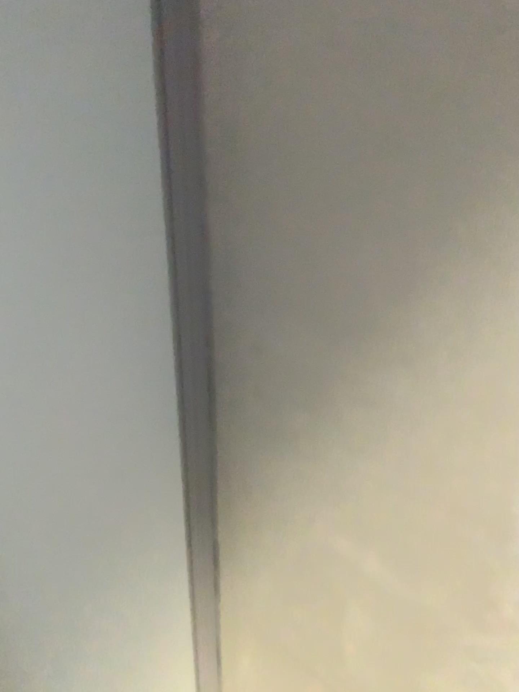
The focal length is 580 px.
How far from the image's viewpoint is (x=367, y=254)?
1.55 feet

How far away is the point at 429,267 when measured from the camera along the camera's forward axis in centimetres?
44

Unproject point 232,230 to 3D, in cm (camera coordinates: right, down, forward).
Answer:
(-2, -10, 56)

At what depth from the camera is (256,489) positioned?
0.65m

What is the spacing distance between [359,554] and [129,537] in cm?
23

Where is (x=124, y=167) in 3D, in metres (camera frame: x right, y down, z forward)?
(-0.10, -0.13, 0.43)

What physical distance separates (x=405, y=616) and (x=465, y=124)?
460mm

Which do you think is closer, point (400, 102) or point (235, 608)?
point (400, 102)

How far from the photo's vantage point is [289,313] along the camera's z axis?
55 cm

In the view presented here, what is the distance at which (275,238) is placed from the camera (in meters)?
0.53

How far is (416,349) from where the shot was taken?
0.47 m

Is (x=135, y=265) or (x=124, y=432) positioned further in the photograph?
(x=124, y=432)

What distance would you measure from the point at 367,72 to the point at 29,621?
496mm

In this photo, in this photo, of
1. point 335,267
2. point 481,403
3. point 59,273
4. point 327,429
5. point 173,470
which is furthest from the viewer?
point 173,470

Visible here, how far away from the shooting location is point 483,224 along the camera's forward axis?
41 cm

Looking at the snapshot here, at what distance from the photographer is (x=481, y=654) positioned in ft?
1.75

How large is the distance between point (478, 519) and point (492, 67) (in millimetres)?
348

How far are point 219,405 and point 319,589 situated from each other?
233 mm

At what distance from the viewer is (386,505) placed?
0.55 m

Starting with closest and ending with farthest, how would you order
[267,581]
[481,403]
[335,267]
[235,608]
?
1. [481,403]
2. [335,267]
3. [267,581]
4. [235,608]

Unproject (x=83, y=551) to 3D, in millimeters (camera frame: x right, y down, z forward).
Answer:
(-149, 182, 494)

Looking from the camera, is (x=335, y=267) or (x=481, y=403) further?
(x=335, y=267)

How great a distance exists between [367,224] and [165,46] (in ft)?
0.68
